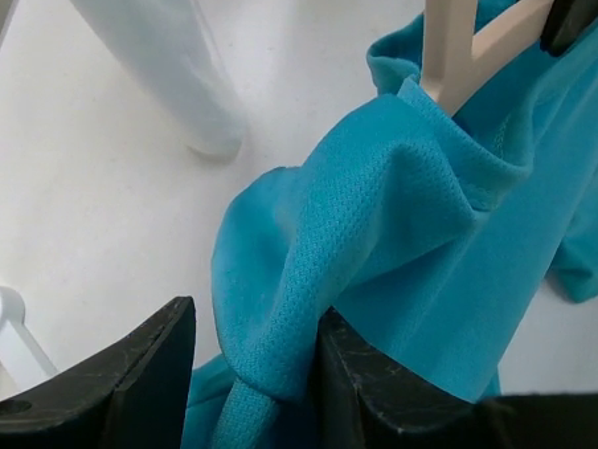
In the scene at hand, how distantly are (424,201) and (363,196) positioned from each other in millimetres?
21

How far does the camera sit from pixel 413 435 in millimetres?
41

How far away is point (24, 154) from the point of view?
55.0cm

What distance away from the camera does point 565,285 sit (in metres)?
0.37

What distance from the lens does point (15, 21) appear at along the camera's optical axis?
61.7 centimetres

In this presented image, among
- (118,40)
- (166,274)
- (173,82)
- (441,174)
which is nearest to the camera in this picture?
(441,174)

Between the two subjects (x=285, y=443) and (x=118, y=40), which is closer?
(x=285, y=443)

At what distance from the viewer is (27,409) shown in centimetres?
6.9

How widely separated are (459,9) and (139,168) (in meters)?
0.42

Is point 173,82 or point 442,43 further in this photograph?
point 173,82

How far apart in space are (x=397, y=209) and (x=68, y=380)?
0.09 meters

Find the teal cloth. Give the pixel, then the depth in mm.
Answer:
(397, 221), 141 mm

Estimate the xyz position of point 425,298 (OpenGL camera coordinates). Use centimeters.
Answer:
(3.9, -2.3, -16.2)

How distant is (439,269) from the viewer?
0.16 m

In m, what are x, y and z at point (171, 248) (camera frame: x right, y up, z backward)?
(-0.117, -0.022, -0.469)

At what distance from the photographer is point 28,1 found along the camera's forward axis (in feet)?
2.04

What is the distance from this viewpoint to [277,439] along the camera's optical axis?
117 millimetres

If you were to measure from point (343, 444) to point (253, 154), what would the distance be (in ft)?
1.35
